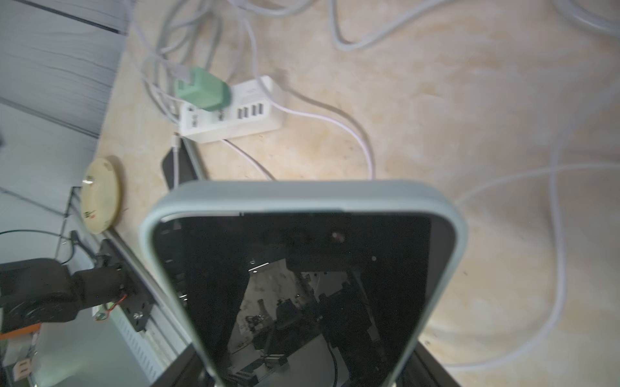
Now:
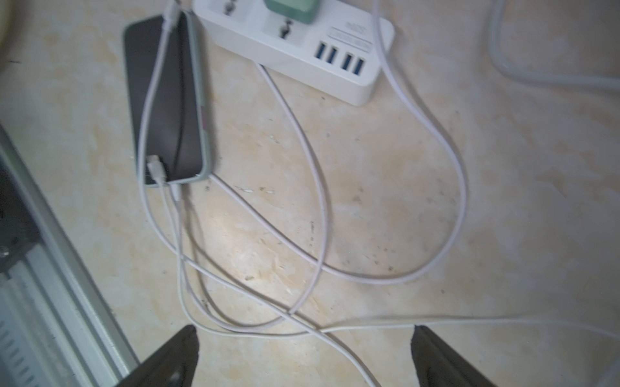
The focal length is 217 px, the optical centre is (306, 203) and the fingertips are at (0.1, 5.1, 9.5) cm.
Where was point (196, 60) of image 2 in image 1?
[193, 157]
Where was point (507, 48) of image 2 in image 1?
[350, 34]
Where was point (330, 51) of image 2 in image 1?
[244, 110]
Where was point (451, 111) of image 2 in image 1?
[334, 93]
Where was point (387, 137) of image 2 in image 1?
[303, 135]
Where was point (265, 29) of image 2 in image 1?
[212, 121]
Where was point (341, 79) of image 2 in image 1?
[255, 121]
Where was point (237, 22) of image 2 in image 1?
[200, 127]
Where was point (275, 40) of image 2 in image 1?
[219, 123]
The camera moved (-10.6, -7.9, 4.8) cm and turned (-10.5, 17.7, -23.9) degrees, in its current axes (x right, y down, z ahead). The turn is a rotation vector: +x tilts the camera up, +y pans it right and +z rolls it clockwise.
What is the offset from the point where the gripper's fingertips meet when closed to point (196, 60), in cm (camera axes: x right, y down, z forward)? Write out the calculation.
Match in image 1: (193, 157)
Lens distortion: small
Corrected for the turn = (193, 157) rotated by (10.5, -17.7, 23.9) degrees = (125, 22)
Disparity in x = 125 - 196 = -71 px
Pixels from centre = 125 - 306 = -181 px
Depth = (focal length × move right - pixels from centre × move ahead) / disparity = (217 × (-10.6) - (-181) × 4.8) / (-71) = (-2300.2 - (-868.8)) / (-71) = -1431.4 / (-71) = 20.2 cm
Right of the camera ≈ -10.3 cm
Down from the camera ≈ -12.5 cm
From the fingertips = (right, down, depth) - fingertips = (-10.3, -12.5, 20.2) - (0.1, 5.1, 9.5) = (-10.4, -17.6, 10.7) cm
Between the fingers? no
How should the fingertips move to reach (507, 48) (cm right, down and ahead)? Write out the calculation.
Match in image 1: (350, 34)
Lens distortion: small
Corrected for the turn = (350, 34) rotated by (10.5, -17.7, 23.9) degrees = (365, -1)
Disparity in x = 365 - 507 = -142 px
Pixels from centre = 365 - 306 = 59 px
Depth = (focal length × move right - pixels from centre × move ahead) / disparity = (217 × (-10.6) - 59 × 4.8) / (-142) = (-2300.2 - 283.2) / (-142) = -2583.4 / (-142) = 18.2 cm
Right of the camera ≈ 16.8 cm
Down from the camera ≈ -12.2 cm
From the fingertips = (right, down, depth) - fingertips = (16.8, -12.2, 18.2) - (0.1, 5.1, 9.5) = (16.7, -17.3, 8.7) cm
Between the fingers? no
